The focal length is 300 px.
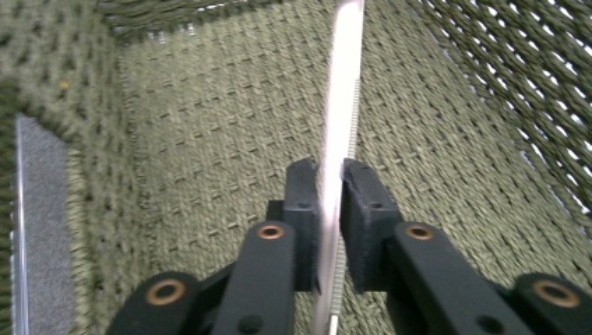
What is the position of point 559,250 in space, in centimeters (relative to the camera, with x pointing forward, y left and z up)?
(18.0, -15.7, -5.0)

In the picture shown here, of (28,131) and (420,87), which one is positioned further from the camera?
(420,87)

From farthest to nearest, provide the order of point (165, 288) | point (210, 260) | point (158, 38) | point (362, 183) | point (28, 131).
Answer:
point (158, 38)
point (210, 260)
point (28, 131)
point (362, 183)
point (165, 288)

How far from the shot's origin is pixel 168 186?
0.20 meters

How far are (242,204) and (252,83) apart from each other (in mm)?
96

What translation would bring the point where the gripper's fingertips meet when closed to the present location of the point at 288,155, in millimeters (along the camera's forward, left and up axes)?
(94, 15, 16)

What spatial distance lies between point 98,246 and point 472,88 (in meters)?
0.26

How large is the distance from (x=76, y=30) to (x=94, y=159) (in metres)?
0.09

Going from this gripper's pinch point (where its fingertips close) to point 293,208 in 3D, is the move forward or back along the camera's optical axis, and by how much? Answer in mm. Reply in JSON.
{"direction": "back", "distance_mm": 35}

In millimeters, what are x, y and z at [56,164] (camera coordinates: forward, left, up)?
(126, 100, 2)

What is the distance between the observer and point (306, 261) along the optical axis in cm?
8.0

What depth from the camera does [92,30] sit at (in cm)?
20.0

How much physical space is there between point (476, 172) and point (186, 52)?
0.768ft

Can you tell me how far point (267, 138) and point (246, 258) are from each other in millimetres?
155

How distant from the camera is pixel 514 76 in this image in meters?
0.20

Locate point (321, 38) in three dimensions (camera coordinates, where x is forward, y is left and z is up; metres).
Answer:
(0.247, -0.021, 0.106)

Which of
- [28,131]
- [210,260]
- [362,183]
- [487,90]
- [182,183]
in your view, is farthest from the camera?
[487,90]

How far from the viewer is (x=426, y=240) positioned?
6.8cm

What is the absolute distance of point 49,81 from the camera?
0.431 feet

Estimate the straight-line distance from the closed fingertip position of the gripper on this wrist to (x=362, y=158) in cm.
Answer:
10.0

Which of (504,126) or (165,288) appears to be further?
(504,126)

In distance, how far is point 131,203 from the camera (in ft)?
0.58

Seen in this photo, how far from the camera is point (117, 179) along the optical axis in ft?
0.55

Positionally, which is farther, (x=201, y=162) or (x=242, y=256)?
(x=201, y=162)

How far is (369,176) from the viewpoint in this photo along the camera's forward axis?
91 mm

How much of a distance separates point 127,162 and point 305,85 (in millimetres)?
133

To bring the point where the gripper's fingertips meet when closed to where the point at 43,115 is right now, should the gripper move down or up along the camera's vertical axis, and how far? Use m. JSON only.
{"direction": "up", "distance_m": 0.029}
